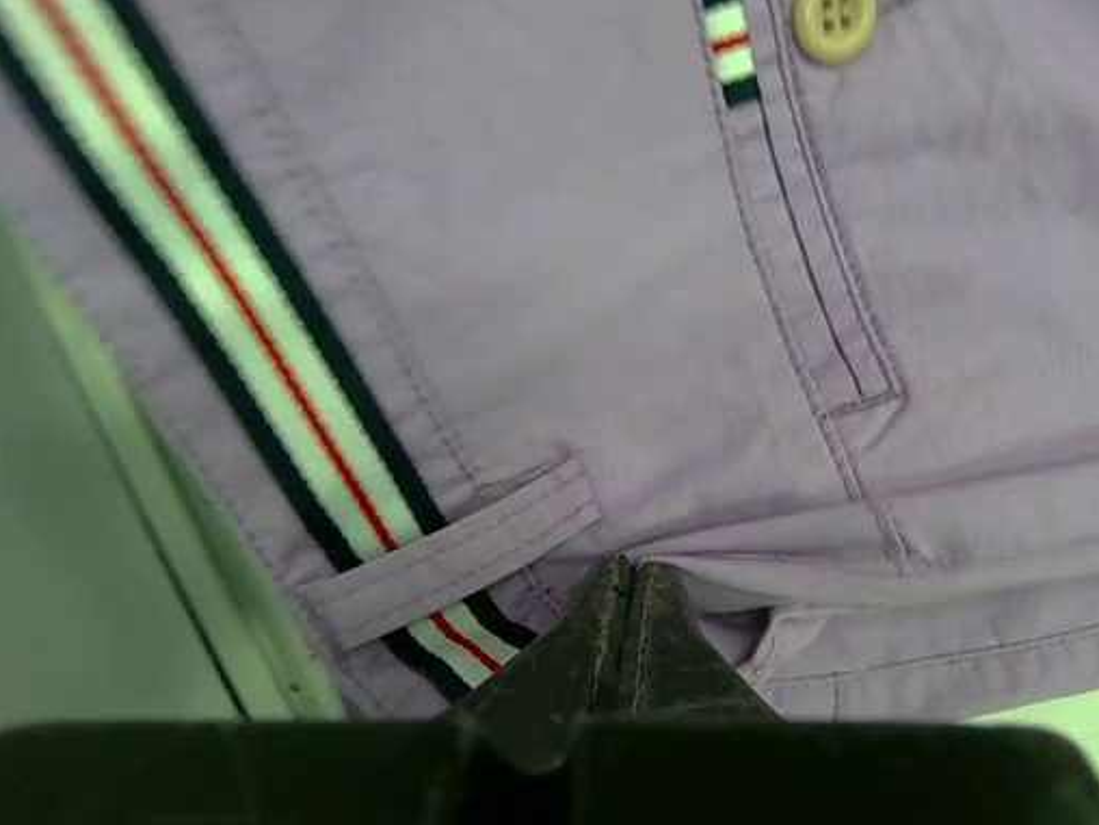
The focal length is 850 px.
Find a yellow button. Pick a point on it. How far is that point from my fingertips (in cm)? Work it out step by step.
Where the fingertips would meet: at (641, 584), depth ≈ 14.9 cm
Yellow button: at (833, 5), depth ≈ 14.3 cm
Ahead = object depth - fingertip depth = 14.3 - 14.9 = -0.6 cm
Right of the fingertips ≈ 3.3 cm
Down from the fingertips ≈ -9.9 cm
Distance = sqrt(ahead^2 + right^2 + down^2) = sqrt((-0.6)^2 + 3.3^2 + (-9.9)^2) = 10.5 cm
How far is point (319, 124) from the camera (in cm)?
14.0
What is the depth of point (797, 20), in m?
0.143
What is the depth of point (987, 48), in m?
0.148
